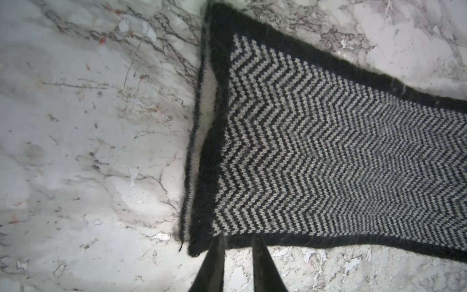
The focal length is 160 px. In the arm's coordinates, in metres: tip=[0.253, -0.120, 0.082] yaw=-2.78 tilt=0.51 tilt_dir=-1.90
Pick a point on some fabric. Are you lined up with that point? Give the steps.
Fabric: at (328, 154)
Where the gripper would land: (213, 200)
Gap right in the image ≈ 0.135 m
Gap up in the image ≈ 0.034 m
Image right, in the arm's axes = (cos(yaw), sin(yaw)) = (cos(-2.78), sin(-2.78)) = (-0.935, -0.354)
Image up, in the arm's axes = (-sin(yaw), cos(yaw)) = (0.354, -0.935)
Move = gap right × image right + gap up × image up = 0.135 × (-0.935, -0.354) + 0.034 × (0.354, -0.935) = (-0.114, -0.080) m
New position = tip + move = (0.253, -0.120) + (-0.114, -0.080) = (0.139, -0.200) m
Length of the move = √((-0.114)² + (-0.080)²) = 0.139 m
Lined up (within 0.02 m)? 0.139 ≥ 0.02, so no
